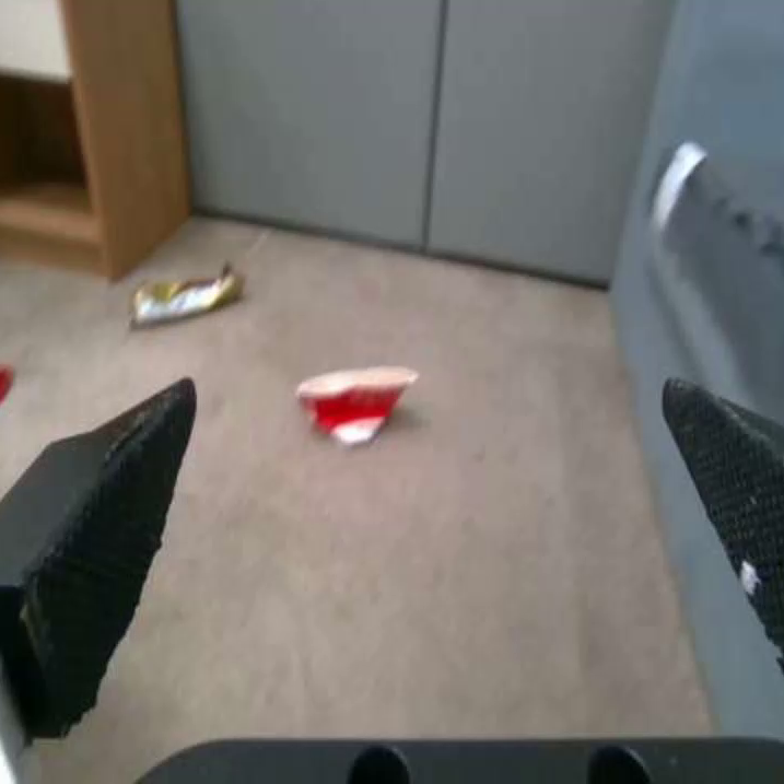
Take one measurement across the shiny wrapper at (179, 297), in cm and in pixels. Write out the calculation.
True size ≈ 19.1 cm
Edge pixels: (132, 308), (242, 284)
Size in the image = √((242 - 132)² + (308 - 284)²) = 113 px
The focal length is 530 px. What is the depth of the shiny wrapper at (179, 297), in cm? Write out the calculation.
Depth = focal length · true size / size in the image = 530 · 19.1 / 113 = 89.6 cm
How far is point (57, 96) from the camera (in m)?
1.18
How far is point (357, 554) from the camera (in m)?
0.60
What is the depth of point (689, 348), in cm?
60.6
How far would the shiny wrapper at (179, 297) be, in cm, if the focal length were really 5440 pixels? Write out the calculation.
Depth = focal length · true size / size in the image = 5440 · 19.1 / 113 = 919.5 cm
